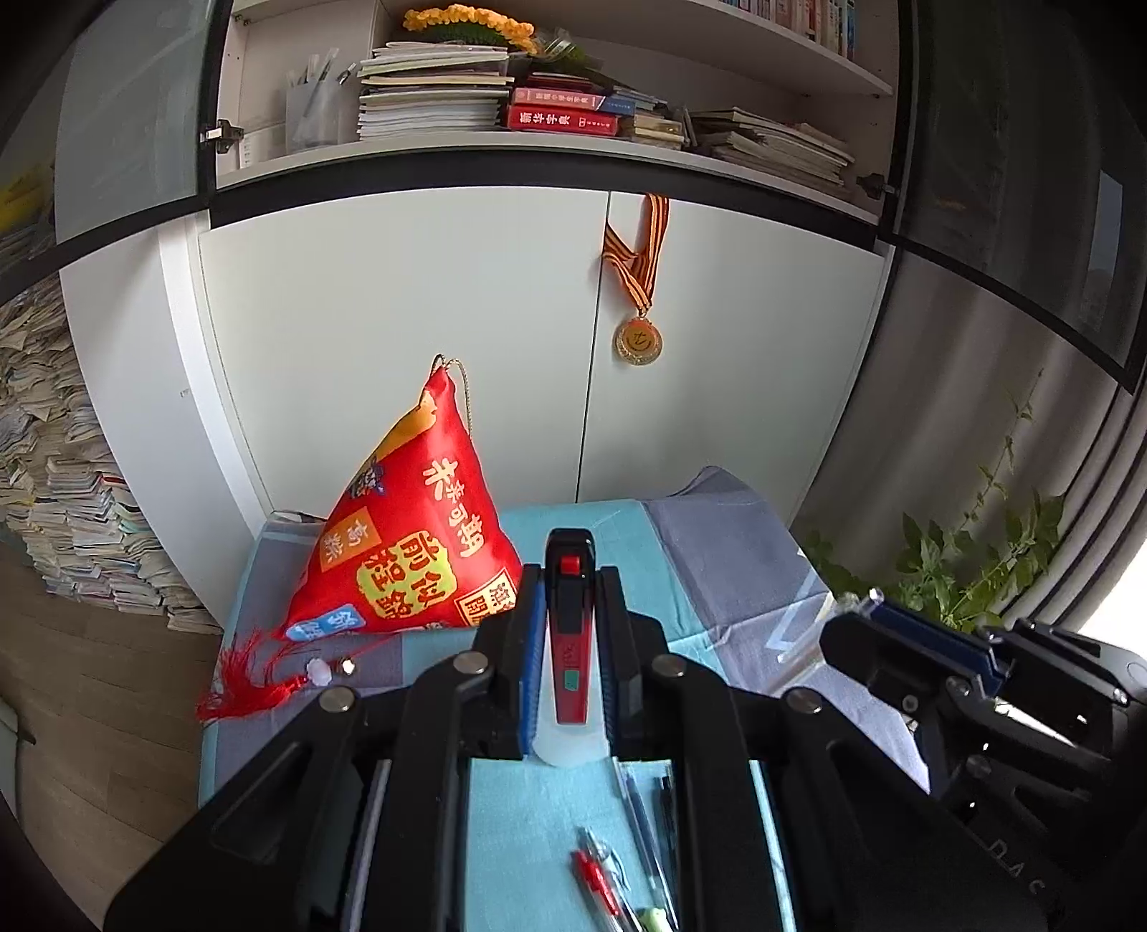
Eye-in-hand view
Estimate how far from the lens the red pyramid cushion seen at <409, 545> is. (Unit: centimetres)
25.9

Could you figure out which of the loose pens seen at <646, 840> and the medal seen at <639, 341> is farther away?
medal

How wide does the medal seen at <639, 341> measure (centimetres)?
6.3

